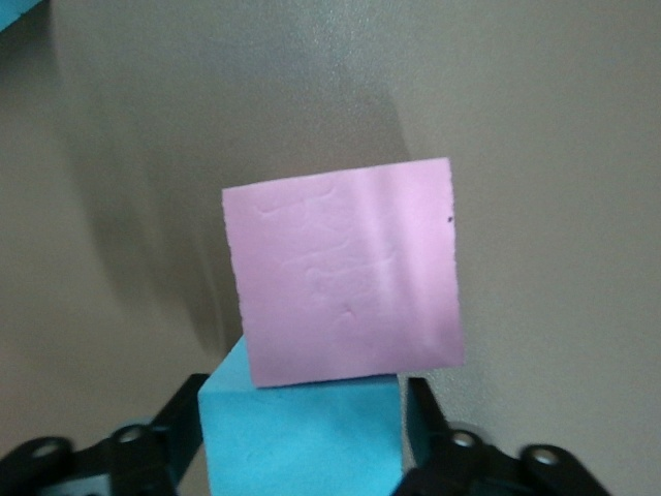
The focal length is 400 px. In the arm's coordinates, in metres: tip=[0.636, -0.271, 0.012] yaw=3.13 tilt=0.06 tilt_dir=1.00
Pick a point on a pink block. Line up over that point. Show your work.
Pink block: pixel (346, 273)
Spot straight below the gripper: (308, 403)
Offset right in the picture ~ 0.016 m
Offset up in the picture ~ 0.063 m
Picture right, in the arm's axes = (cos(yaw), sin(yaw)) = (cos(3.13), sin(3.13)) = (-1.000, 0.012)
Picture up, in the arm's axes = (-sin(yaw), cos(yaw)) = (-0.012, -1.000)
Move = offset right * picture right + offset up * picture up = 0.016 * (-1.000, 0.012) + 0.063 * (-0.012, -1.000) = (-0.017, -0.063) m
Target = tip + move = (0.636, -0.271) + (-0.017, -0.063) = (0.619, -0.334) m
Distance to move = sqrt((-0.017)**2 + (-0.063)**2) = 0.065 m
Already lined up (within 0.02 m)? 0.065 >= 0.02, so no
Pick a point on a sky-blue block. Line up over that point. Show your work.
Sky-blue block: pixel (305, 435)
Spot straight below the gripper: (308, 403)
Offset right in the picture ~ 0.003 m
Offset up in the picture ~ 0.014 m (measured parallel to the ground, though from here the point appears below the landing spot)
Picture right, in the arm's axes = (cos(yaw), sin(yaw)) = (cos(3.13), sin(3.13)) = (-1.000, 0.012)
Picture up, in the arm's axes = (-sin(yaw), cos(yaw)) = (-0.012, -1.000)
Move = offset right * picture right + offset up * picture up = 0.003 * (-1.000, 0.012) + 0.014 * (-0.012, -1.000) = (-0.003, -0.014) m
Target = tip + move = (0.636, -0.271) + (-0.003, -0.014) = (0.633, -0.285) m
Distance to move = sqrt((-0.003)**2 + (-0.014)**2) = 0.014 m
Already lined up (within 0.02 m)? 0.014 < 0.02, so yes
